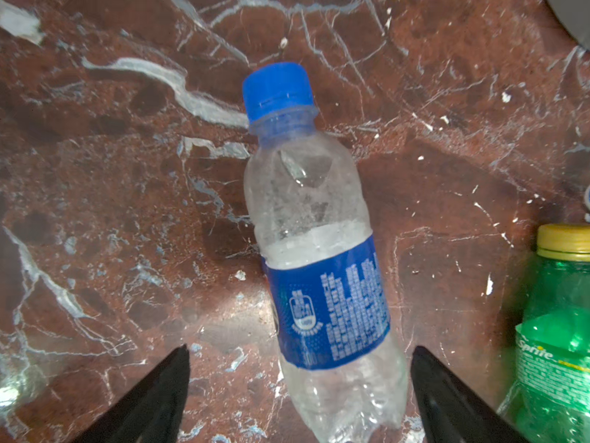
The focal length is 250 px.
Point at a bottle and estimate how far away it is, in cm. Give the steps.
Position in the image: (343, 360)
Edges: (264, 267), (372, 239)
Span in pixels = √((372 − 264)² + (267 − 239)²) = 112 px
True span ≈ 4.5 cm
Depth = focal length × true span / span in pixels = 250 × 4.5 / 112 = 10.0 cm
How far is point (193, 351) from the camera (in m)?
0.145
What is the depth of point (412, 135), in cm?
14.7
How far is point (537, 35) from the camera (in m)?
0.150
